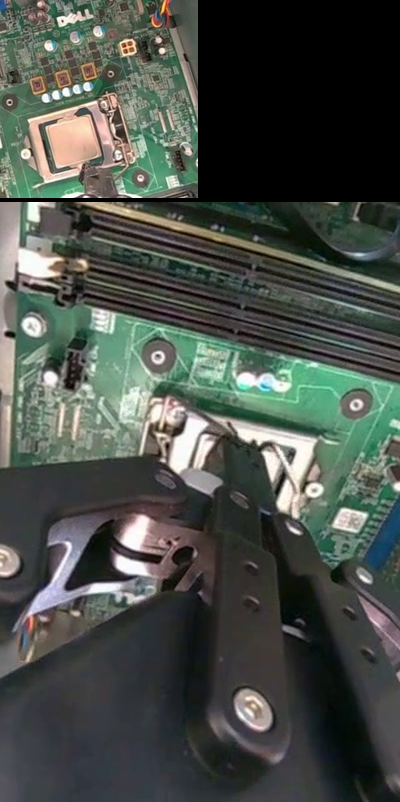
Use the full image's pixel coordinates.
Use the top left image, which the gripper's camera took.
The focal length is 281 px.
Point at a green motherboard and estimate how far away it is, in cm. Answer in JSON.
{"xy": [23, 93], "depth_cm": 20.4}
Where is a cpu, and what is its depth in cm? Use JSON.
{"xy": [73, 141], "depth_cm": 19.4}
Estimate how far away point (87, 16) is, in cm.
20.6
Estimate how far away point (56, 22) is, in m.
0.208
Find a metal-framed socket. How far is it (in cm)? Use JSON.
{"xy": [115, 125], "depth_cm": 19.6}
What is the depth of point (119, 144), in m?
0.195
